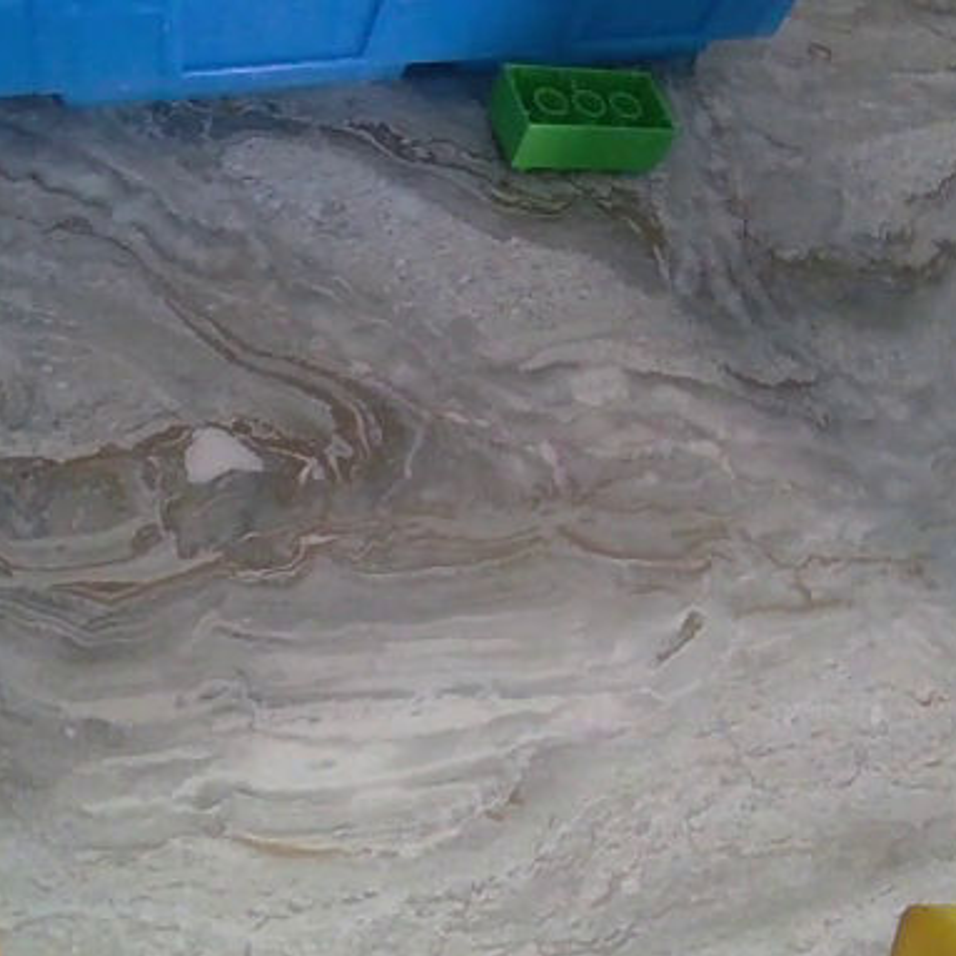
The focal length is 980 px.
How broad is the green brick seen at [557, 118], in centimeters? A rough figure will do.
4 cm.

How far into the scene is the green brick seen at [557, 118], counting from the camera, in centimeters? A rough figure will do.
36 cm.

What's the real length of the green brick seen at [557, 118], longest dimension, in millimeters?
70 mm.

